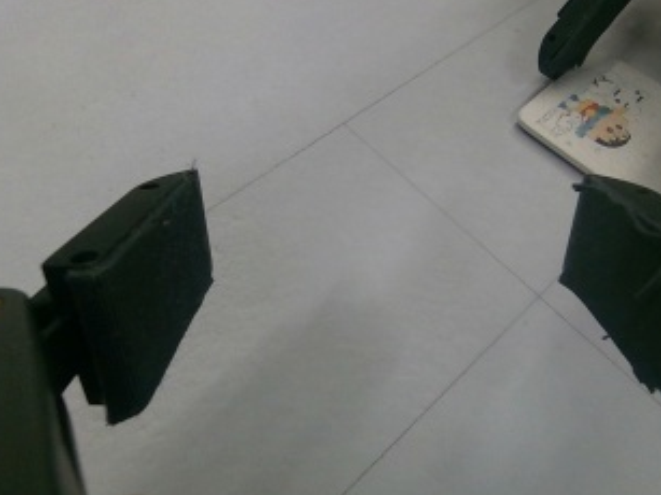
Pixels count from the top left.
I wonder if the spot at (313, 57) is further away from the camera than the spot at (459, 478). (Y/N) Y
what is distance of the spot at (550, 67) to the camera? In camera coordinates, the spot at (550, 67) has a depth of 6.7 in.
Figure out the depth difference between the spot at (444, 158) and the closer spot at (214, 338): How much farther the spot at (444, 158) is than the spot at (214, 338) from the camera: 1.2 in.
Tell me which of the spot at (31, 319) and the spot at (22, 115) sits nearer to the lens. Of the spot at (31, 319) and the spot at (22, 115), the lower depth value goes to the spot at (31, 319).
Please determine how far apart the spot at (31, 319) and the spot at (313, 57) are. The estimated distance from the spot at (313, 57) to the spot at (31, 319) is 6.1 in.
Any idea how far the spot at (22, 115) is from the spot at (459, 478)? In the real scene, the spot at (22, 115) and the spot at (459, 478) are separated by 7.5 in, point to point.
